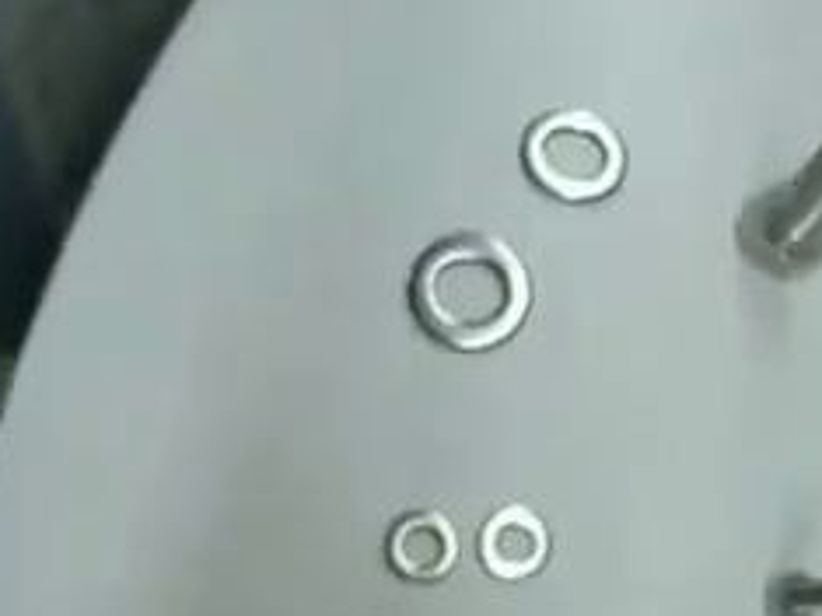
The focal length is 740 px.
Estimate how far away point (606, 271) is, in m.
0.22
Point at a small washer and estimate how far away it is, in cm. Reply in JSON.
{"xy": [575, 124], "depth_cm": 24.0}
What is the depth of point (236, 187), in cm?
22.0
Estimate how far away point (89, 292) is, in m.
0.20
